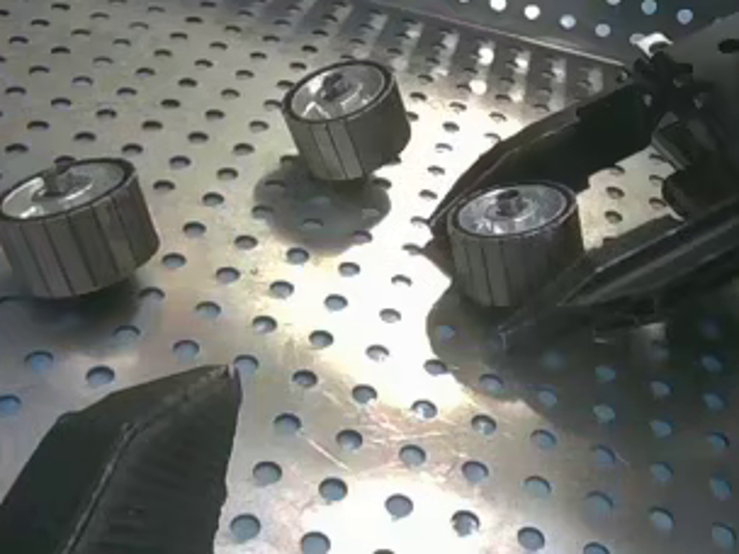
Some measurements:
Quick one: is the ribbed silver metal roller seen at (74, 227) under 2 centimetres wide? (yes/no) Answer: No.
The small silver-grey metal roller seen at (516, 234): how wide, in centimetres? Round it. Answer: 4 centimetres.
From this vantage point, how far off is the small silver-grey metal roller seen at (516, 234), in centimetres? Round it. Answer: 26 centimetres.
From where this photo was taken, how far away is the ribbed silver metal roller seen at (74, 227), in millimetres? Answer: 226 millimetres.
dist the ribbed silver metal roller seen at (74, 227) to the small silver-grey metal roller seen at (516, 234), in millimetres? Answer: 111 millimetres.
